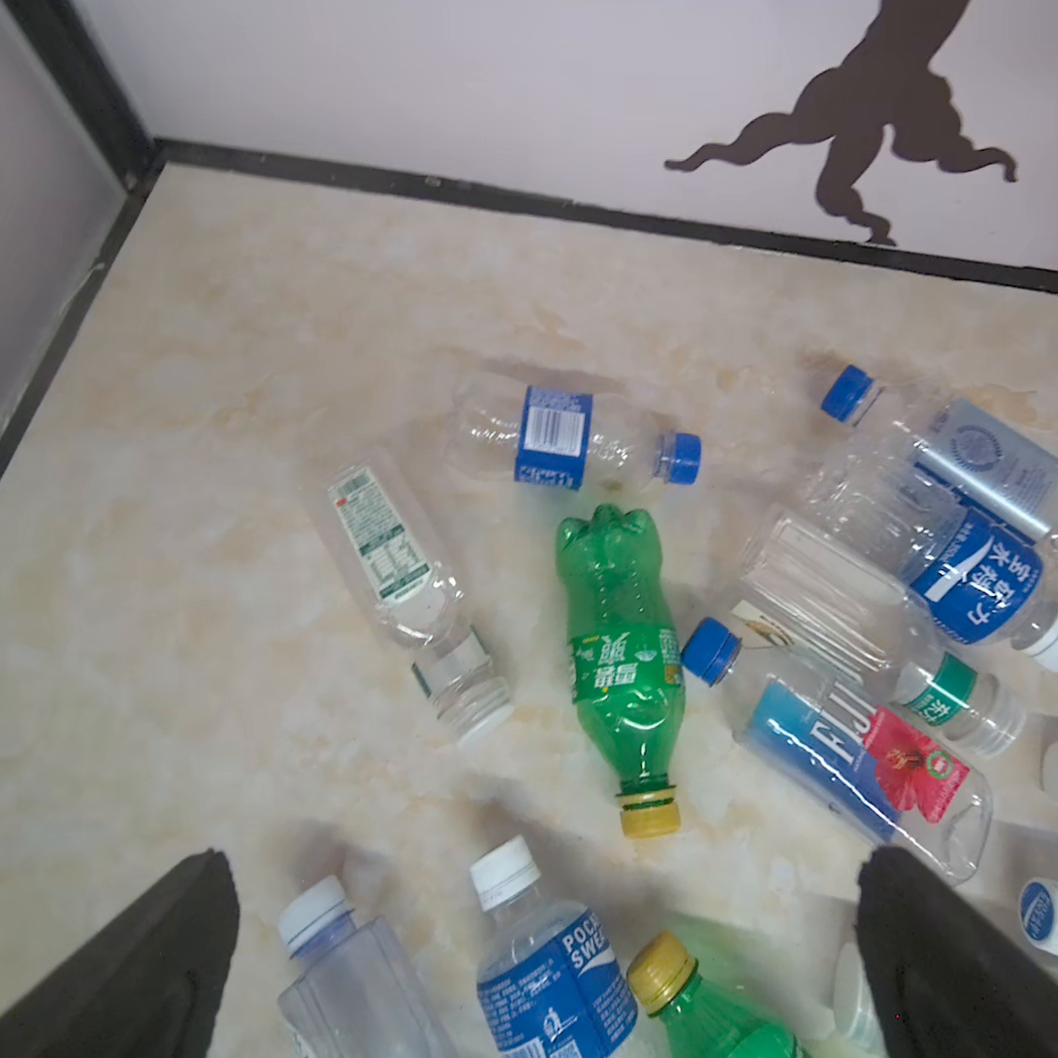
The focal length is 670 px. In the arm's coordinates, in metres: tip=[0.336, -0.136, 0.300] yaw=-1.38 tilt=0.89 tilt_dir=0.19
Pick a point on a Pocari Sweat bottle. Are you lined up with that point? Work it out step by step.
Pocari Sweat bottle: pixel (556, 986)
Going straight down, the gripper lands at: (532, 855)
Gap right in the image ≈ 0.010 m
Gap up in the image ≈ -0.048 m
Image right, in the arm's axes = (cos(yaw), sin(yaw)) = (cos(-1.38), sin(-1.38)) = (0.190, -0.982)
Image up, in the arm's axes = (-sin(yaw), cos(yaw)) = (0.982, 0.190)
Move = gap right * image right + gap up * image up = 0.010 * (0.190, -0.982) + (-0.048) * (0.982, 0.190) = (-0.045, -0.019) m
New position = tip + move = (0.336, -0.136) + (-0.045, -0.019) = (0.291, -0.155) m
Distance to move = sqrt((-0.045)^2 + (-0.019)^2) = 0.049 m
Lined up (within 0.02 m)? 0.049 >= 0.02, so no
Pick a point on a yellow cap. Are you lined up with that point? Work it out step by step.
Yellow cap: pixel (663, 974)
Going straight down, the gripper lands at: (532, 855)
Gap right in the image ≈ 0.059 m
Gap up in the image ≈ -0.047 m
Image right, in the arm's axes = (cos(yaw), sin(yaw)) = (cos(-1.38), sin(-1.38)) = (0.190, -0.982)
Image up, in the arm's axes = (-sin(yaw), cos(yaw)) = (0.982, 0.190)
Move = gap right * image right + gap up * image up = 0.059 * (0.190, -0.982) + (-0.047) * (0.982, 0.190) = (-0.035, -0.067) m
New position = tip + move = (0.336, -0.136) + (-0.035, -0.067) = (0.301, -0.203) m
Distance to move = sqrt((-0.035)^2 + (-0.067)^2) = 0.076 m
Lined up (within 0.02 m)? 0.076 >= 0.02, so no
